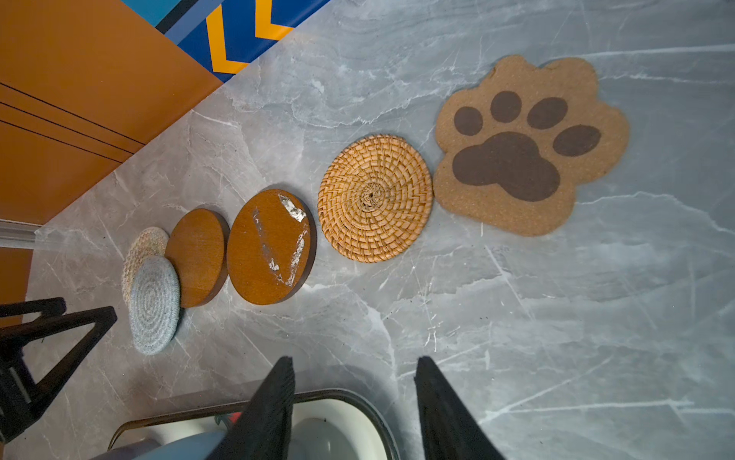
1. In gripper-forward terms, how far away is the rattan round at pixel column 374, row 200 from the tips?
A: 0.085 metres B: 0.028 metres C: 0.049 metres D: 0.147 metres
D
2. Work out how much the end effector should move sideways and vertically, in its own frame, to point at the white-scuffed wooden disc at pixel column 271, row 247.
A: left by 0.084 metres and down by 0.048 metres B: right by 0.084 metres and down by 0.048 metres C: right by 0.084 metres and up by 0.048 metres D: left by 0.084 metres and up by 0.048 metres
A
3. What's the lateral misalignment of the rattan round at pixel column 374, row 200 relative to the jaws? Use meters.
Right by 0.016 metres
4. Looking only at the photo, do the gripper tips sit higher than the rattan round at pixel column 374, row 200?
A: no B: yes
A
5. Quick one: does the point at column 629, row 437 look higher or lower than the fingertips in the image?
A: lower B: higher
A
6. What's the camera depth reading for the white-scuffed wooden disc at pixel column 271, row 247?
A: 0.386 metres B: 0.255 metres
B
